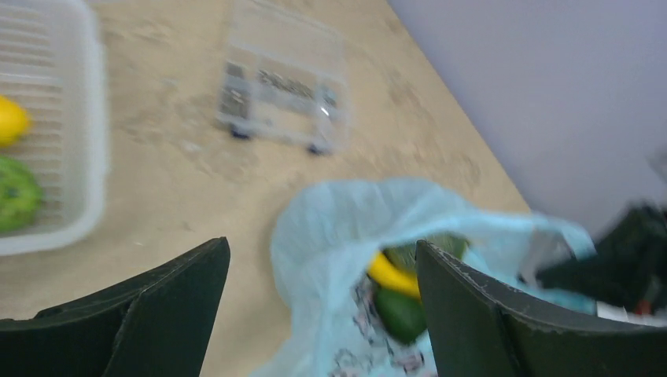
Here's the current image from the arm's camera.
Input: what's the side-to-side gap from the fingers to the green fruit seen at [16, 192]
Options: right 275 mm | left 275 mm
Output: left 275 mm
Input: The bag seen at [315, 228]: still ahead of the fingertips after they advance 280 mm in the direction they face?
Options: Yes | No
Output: No
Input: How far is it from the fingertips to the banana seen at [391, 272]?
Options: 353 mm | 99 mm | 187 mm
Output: 353 mm
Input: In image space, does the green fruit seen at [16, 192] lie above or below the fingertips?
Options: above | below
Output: above
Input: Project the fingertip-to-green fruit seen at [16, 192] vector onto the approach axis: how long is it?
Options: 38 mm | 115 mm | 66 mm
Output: 115 mm
